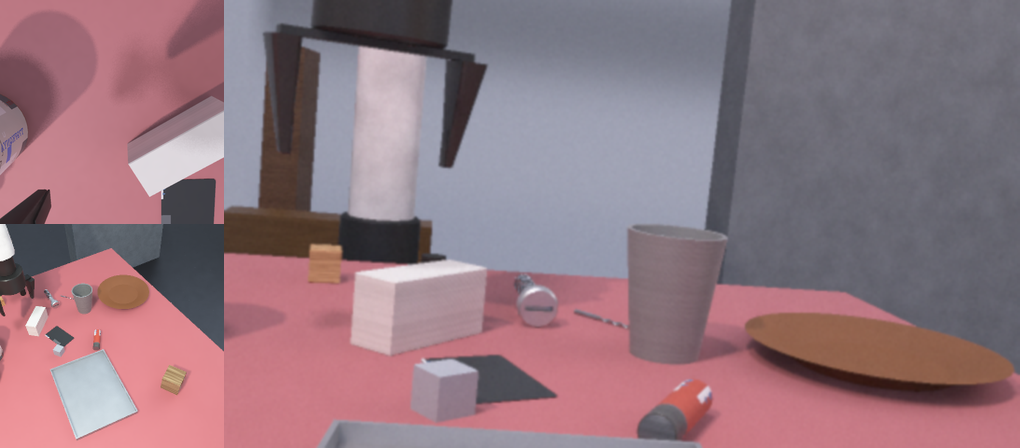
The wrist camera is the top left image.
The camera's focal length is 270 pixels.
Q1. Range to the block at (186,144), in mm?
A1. Close to 205 mm.

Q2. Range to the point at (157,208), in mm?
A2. Close to 272 mm.

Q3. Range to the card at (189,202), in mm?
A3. Close to 268 mm.

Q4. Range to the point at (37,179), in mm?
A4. Close to 270 mm.

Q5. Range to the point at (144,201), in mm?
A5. Close to 270 mm.

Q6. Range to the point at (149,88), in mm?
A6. Close to 244 mm.

